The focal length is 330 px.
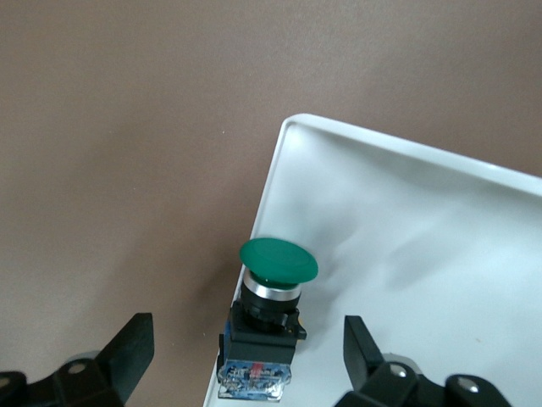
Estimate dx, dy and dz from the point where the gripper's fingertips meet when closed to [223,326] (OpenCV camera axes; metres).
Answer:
(-0.032, 0.044, 0.115)

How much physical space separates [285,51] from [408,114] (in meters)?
0.094

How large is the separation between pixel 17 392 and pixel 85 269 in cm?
20.4

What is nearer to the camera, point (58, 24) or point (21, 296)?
point (58, 24)

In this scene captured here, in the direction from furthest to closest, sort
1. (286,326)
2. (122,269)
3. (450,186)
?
(122,269) → (450,186) → (286,326)

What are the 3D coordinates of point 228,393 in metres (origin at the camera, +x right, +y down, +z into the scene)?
(-0.028, 0.115, 0.200)

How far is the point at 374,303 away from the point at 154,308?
183 mm

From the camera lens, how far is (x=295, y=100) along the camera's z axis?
0.228 meters

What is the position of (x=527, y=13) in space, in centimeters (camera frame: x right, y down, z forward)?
(15.5, -11.7, 20.0)

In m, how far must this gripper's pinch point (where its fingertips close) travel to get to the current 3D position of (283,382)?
0.066

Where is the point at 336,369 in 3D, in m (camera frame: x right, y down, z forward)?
(0.050, 0.130, 0.258)

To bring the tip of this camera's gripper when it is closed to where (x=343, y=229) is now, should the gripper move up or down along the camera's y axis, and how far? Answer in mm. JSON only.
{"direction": "up", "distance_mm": 42}

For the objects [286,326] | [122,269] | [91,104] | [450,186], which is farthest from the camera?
[122,269]

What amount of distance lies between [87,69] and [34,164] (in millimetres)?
91

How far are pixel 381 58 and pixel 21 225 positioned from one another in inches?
12.43

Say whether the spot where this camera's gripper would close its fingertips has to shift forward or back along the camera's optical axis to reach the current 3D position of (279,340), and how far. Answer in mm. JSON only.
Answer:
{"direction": "forward", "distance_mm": 24}

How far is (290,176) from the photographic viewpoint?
0.776ft

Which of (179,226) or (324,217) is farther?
(179,226)

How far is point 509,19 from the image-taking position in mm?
201

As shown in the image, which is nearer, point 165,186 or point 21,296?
point 165,186

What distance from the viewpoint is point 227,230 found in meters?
0.257

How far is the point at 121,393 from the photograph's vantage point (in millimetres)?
118

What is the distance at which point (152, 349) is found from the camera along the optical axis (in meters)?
0.151

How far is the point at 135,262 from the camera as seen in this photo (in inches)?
10.78

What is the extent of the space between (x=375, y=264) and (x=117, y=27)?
251 millimetres

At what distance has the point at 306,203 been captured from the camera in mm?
238

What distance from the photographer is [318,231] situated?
241 mm
